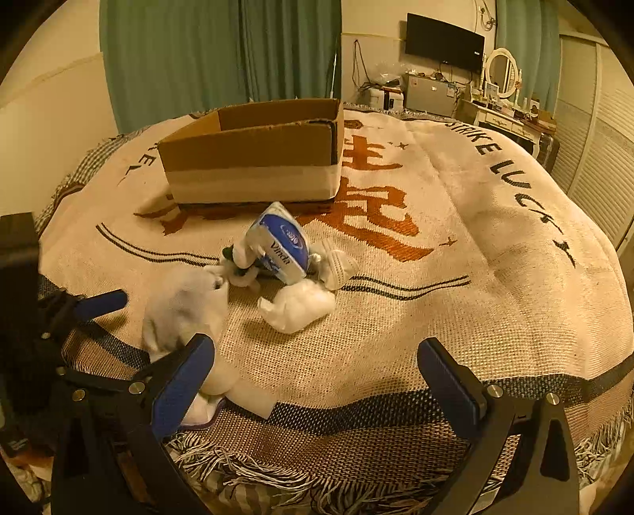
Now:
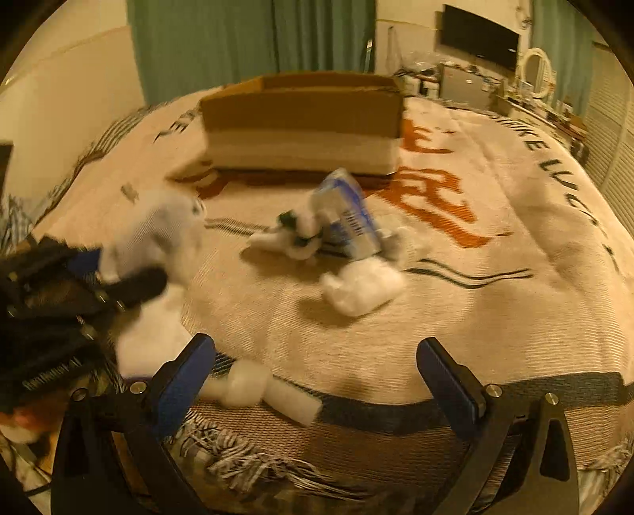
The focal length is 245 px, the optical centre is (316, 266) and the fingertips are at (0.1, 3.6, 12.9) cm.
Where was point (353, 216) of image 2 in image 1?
[279, 248]
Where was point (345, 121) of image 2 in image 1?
[284, 155]
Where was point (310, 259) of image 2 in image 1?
[252, 285]
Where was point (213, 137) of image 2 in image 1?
[172, 177]
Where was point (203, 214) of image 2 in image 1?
[167, 249]
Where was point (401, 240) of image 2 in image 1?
[330, 263]
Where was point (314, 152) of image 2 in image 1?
[261, 184]
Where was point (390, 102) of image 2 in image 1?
[324, 133]
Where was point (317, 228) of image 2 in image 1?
[252, 260]
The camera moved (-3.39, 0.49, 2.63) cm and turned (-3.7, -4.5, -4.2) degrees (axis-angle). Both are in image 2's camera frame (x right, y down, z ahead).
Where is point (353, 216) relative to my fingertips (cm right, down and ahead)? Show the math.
Match in image 1: (279, 248)
Lens distortion: small
With the camera's turn undone = (279, 248) rotated by (3.7, 4.5, 4.2) degrees = (300, 230)
Parallax in x = 300 - 353 = -53 px
Pixels from centre = 300 - 316 = -16 px
Depth = (focal length × move right - pixels from centre × move ahead) / parallax = (245 × (-3.39) - (-16) × 2.63) / (-53) = (-830.55 - (-42.08)) / (-53) = -788.47 / (-53) = 14.9 cm
Right of the camera = (x - centre x) × depth / focal length = (353 - 316) × 14.9 / 245 = 2.3 cm
Down from the camera = (y - centre y) × depth / focal length = (216 - 266) × 14.9 / 245 = -3.0 cm
Offset = (right, down, depth) - fingertips = (2.3, -3.0, 14.9) - (0.1, 3.6, 12.9) = (2.2, -6.6, 2.0) cm
Between the fingers? no
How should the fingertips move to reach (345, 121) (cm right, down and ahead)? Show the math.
Match in image 1: (284, 155)
Lens distortion: too large to triangulate
Depth ≈ 19.7 cm
Right of the camera ≈ 2.7 cm
Down from the camera ≈ -13.4 cm
Offset = (right, down, depth) - fingertips = (2.7, -13.4, 19.7) - (0.1, 3.6, 12.9) = (2.6, -17.0, 6.8) cm
Between the fingers? no
